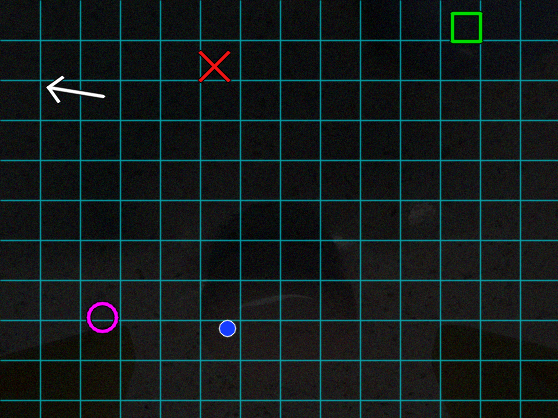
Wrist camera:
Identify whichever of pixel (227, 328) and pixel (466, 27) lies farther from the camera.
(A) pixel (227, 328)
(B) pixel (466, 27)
A
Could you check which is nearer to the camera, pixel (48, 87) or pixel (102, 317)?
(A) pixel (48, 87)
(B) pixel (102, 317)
A
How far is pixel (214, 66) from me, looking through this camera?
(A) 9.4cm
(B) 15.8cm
A
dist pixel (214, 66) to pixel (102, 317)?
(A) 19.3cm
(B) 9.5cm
B
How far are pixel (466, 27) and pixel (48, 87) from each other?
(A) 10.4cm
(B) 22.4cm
A
